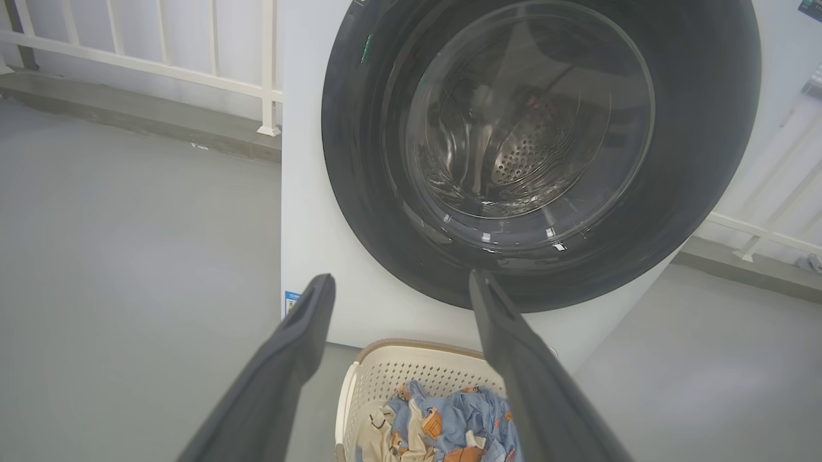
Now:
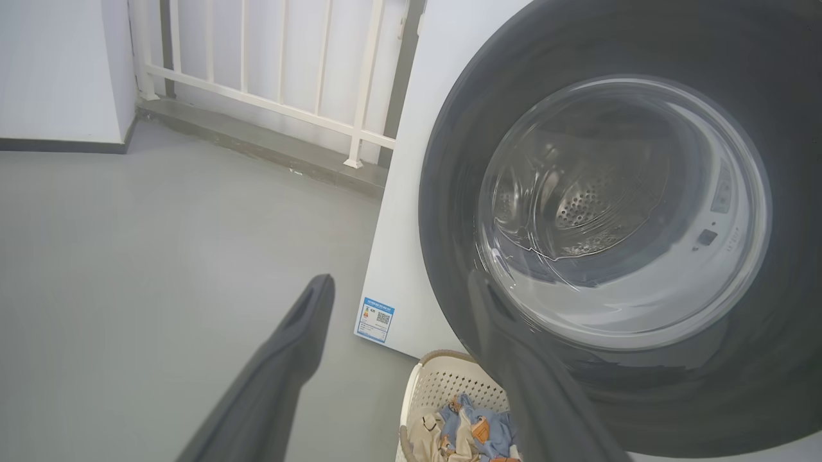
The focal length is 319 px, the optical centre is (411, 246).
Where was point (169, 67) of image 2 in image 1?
[19, 29]
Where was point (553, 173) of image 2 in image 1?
[486, 124]
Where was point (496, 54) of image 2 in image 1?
out of view
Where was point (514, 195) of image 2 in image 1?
[447, 152]
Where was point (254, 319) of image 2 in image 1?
[156, 334]
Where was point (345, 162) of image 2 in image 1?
[259, 129]
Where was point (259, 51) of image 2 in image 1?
[131, 0]
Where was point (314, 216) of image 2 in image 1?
[227, 197]
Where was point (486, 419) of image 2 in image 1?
[437, 411]
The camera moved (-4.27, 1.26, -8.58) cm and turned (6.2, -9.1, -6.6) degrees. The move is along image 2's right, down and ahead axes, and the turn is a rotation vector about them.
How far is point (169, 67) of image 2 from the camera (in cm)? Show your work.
Match in image 1: (19, 29)
Lens distortion: too large to triangulate
Estimated depth: about 152.1 cm
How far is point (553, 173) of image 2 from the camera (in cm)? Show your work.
Match in image 1: (486, 124)
Lens distortion: small
Corrected for the turn = (486, 124) rotated by (-6.2, 9.1, 6.6) degrees = (551, 169)
Disparity in y = 169 - 173 = -4 px, too small to triangulate
Estimated depth: about 50.0 cm
